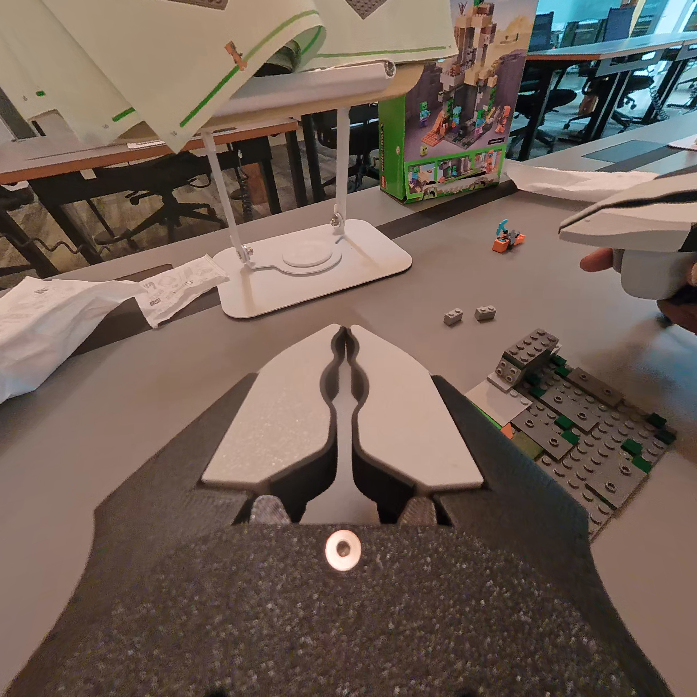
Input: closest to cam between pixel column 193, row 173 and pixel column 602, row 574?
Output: pixel column 602, row 574
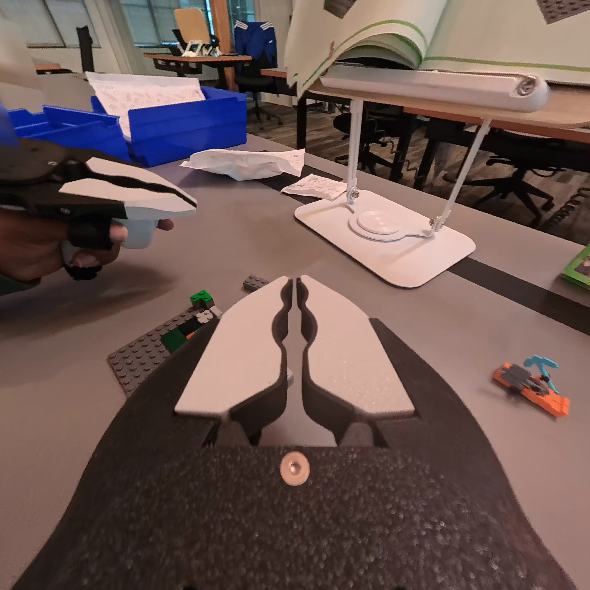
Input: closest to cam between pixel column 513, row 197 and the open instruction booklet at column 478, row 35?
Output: open instruction booklet at column 478, row 35
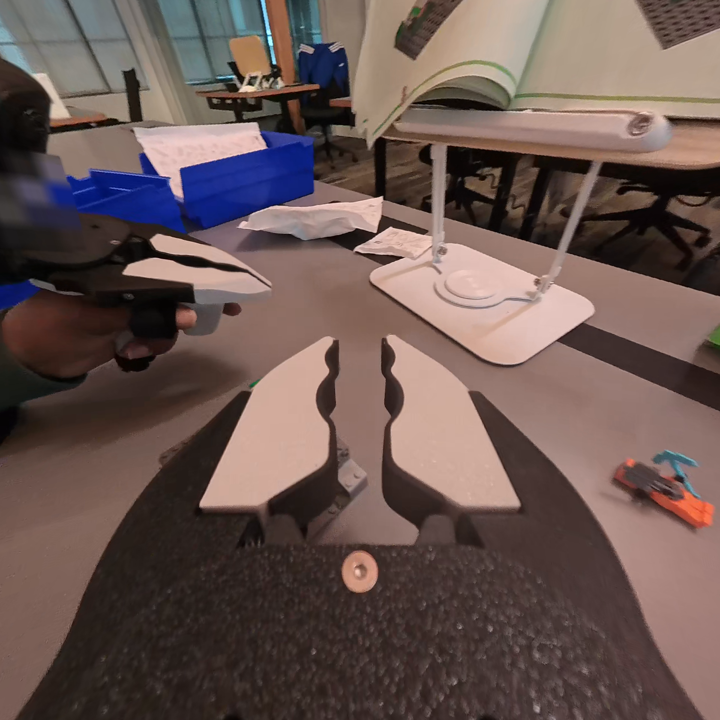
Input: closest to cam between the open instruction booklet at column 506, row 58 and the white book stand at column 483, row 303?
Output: open instruction booklet
